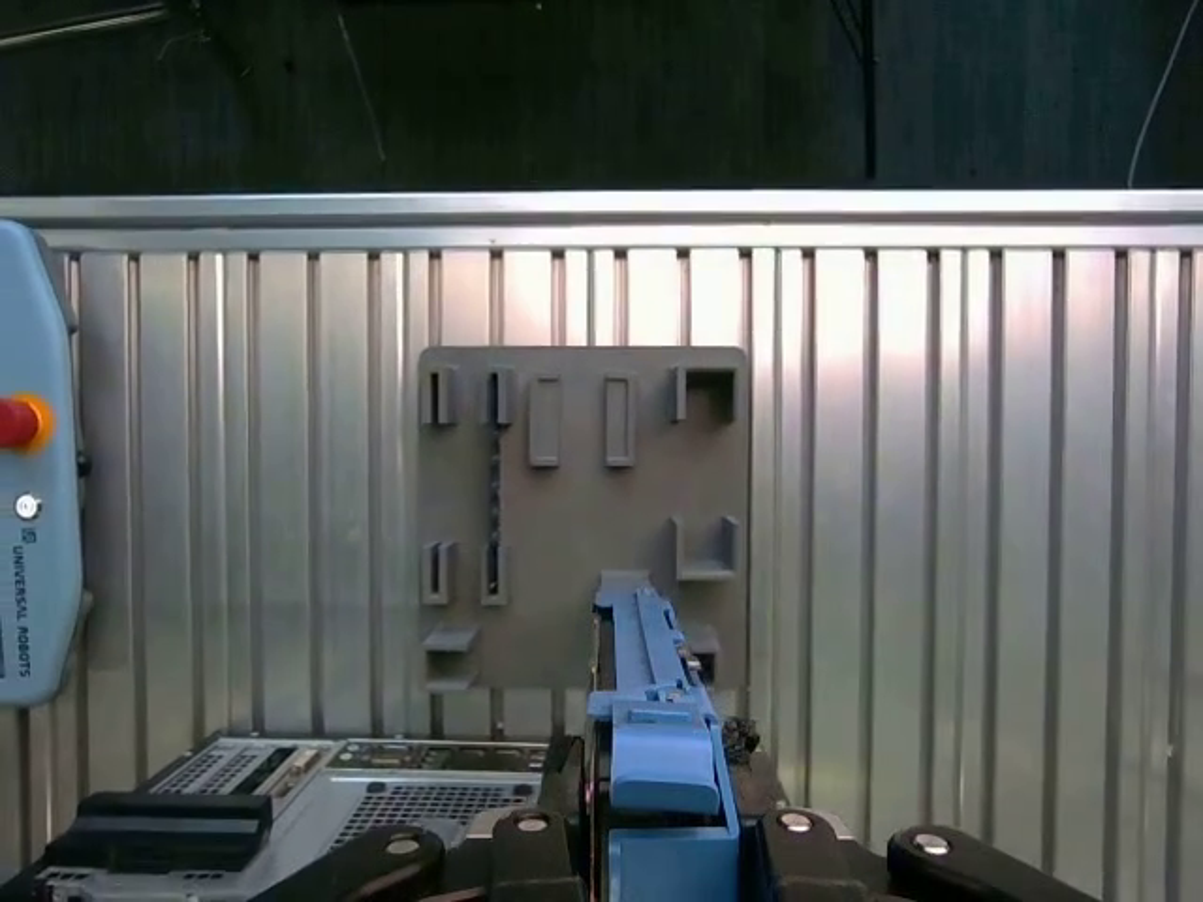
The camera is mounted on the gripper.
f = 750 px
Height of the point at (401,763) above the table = 4.6 cm
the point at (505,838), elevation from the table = 37.4 cm
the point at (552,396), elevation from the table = 1.6 cm
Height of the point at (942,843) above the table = 37.3 cm
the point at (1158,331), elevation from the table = 0.0 cm
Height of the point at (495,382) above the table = 2.4 cm
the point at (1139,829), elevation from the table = 0.0 cm
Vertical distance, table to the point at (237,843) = 14.6 cm
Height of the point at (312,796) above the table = 8.7 cm
